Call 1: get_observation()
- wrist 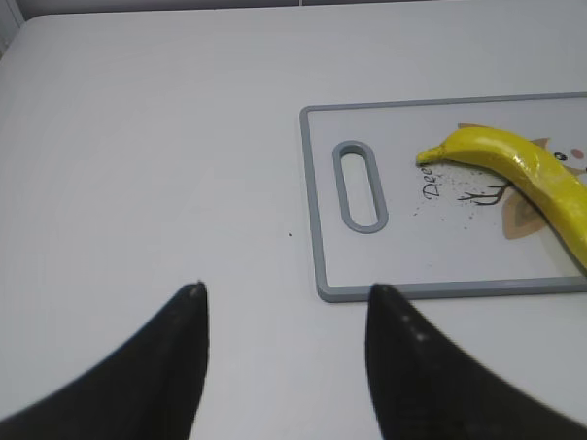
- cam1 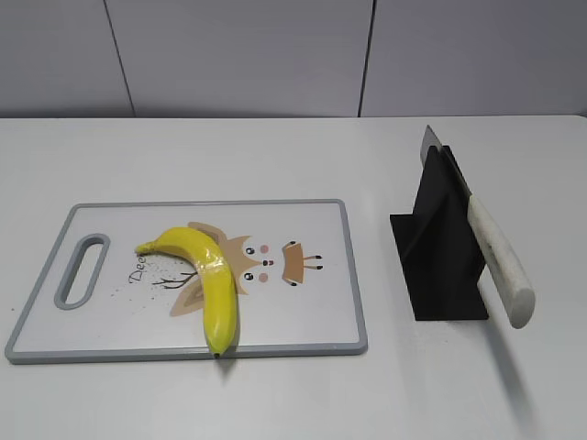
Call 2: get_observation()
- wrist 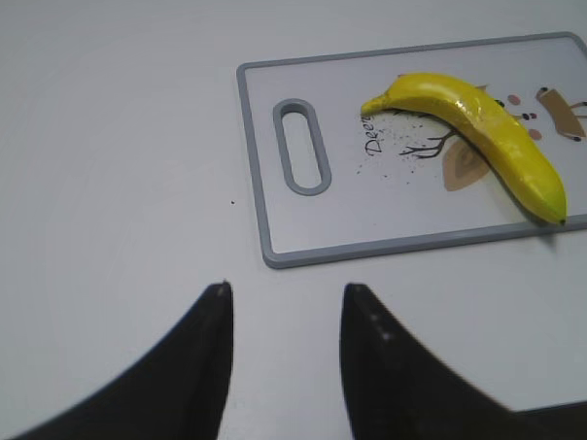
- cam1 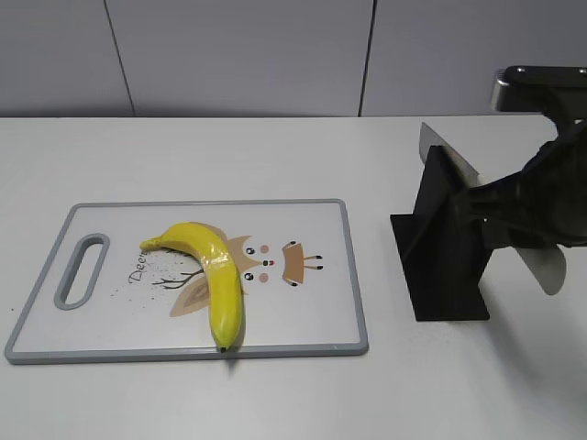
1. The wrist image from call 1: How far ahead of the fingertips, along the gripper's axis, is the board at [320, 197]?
301mm or so.
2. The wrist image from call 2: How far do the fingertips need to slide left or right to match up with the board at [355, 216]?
Something like 58mm right.
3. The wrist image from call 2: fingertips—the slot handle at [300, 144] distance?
The slot handle at [300, 144] is 317mm away.
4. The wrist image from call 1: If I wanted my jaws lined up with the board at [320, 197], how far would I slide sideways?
About 34mm right.
